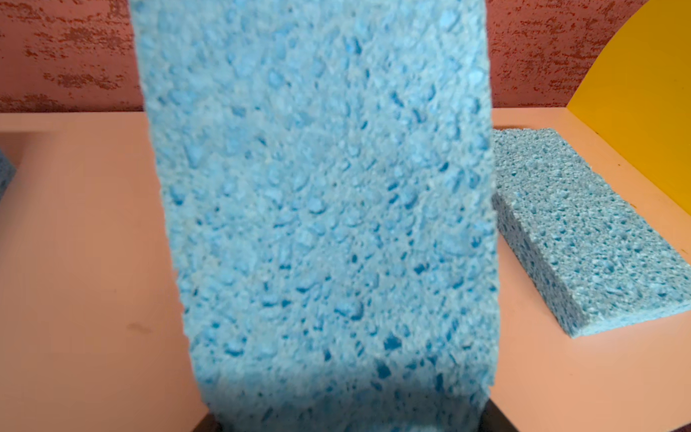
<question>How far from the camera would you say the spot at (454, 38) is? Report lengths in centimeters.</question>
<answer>6.9 cm</answer>
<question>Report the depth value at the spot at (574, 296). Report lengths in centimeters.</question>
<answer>13.3 cm</answer>
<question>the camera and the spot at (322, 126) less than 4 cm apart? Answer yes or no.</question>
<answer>no</answer>
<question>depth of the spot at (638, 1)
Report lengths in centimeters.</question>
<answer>39.5 cm</answer>
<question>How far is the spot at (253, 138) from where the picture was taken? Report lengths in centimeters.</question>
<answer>6.9 cm</answer>
